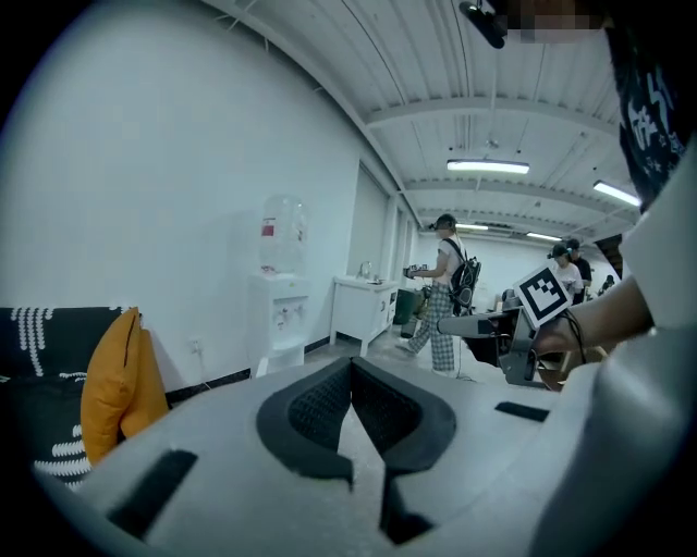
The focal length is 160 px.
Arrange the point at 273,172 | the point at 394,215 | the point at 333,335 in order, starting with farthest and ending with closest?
the point at 394,215 → the point at 333,335 → the point at 273,172

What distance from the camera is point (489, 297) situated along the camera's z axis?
4111 millimetres

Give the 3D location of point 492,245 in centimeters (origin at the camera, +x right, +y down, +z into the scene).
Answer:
(438.3, -98.2, 401.6)

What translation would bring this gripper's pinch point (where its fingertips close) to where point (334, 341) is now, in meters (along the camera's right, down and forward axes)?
(-0.169, 0.700, 1.757)

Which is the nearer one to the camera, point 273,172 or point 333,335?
point 273,172

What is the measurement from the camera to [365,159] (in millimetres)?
2109

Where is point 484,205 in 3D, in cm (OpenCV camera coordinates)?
(341.6, -183.3, 326.0)

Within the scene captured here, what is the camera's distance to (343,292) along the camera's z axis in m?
1.790

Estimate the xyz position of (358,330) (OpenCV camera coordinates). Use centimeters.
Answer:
(11.0, 56.6, 171.2)

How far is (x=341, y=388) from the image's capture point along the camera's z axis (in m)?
0.089

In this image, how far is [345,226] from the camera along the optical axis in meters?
1.878

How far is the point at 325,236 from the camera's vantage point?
1607 mm

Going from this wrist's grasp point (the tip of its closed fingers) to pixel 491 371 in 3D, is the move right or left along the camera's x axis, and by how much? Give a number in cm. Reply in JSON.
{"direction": "right", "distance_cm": 181.4}

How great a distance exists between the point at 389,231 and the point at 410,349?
7.778ft

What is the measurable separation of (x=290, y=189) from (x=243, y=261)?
0.670m

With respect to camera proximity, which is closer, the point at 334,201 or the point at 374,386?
the point at 374,386

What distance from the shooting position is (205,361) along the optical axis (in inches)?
30.92

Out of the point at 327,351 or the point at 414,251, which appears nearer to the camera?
the point at 327,351

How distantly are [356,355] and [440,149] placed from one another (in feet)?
10.329

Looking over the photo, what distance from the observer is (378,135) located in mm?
1947

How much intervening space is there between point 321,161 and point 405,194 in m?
2.655

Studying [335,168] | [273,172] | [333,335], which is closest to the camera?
[273,172]

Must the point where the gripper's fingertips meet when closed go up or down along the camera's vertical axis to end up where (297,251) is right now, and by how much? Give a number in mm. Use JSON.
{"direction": "up", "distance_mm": 206}

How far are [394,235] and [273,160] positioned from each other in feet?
10.149

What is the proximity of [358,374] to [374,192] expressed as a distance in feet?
10.161

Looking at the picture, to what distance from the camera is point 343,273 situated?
1969 millimetres

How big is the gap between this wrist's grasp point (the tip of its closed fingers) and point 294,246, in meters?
0.897
